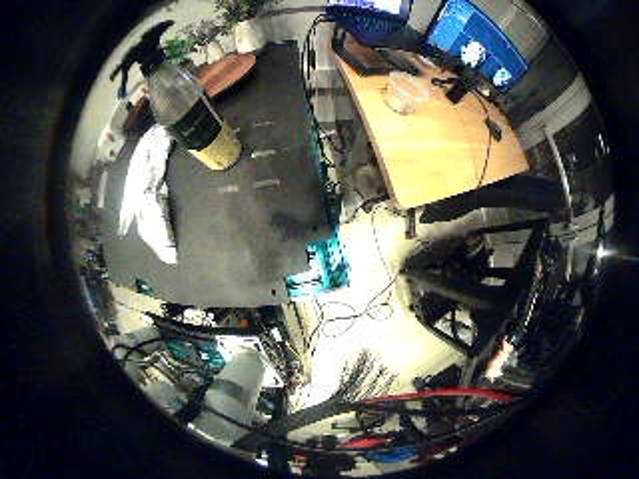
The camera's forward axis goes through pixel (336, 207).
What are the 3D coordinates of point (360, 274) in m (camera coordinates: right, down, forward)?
(0.140, 0.525, 1.020)

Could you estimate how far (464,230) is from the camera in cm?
124.9

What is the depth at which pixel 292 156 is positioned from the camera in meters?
0.273

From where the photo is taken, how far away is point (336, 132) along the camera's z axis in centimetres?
123.2

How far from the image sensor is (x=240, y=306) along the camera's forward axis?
19.5cm

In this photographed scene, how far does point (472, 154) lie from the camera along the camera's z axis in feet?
1.278

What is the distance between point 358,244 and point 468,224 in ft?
4.111

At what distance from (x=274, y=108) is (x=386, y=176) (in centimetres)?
30.3

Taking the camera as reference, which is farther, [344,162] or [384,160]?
[344,162]

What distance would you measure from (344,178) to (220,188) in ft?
3.101

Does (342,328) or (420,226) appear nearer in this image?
(342,328)

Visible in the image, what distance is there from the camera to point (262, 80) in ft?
1.024

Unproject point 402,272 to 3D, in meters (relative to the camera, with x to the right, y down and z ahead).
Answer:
(0.477, 0.545, 1.048)

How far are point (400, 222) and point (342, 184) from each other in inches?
21.95

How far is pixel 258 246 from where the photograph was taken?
227 millimetres

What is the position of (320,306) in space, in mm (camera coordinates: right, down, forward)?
(-151, 752, 937)

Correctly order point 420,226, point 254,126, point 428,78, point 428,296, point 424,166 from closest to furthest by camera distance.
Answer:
point 254,126
point 424,166
point 428,78
point 428,296
point 420,226

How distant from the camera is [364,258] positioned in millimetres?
1052

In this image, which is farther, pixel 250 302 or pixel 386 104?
pixel 386 104

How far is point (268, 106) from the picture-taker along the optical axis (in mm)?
292

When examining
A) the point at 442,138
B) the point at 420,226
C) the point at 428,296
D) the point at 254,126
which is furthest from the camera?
the point at 420,226

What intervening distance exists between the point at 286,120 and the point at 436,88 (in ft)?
2.054

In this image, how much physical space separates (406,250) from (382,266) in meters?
0.238
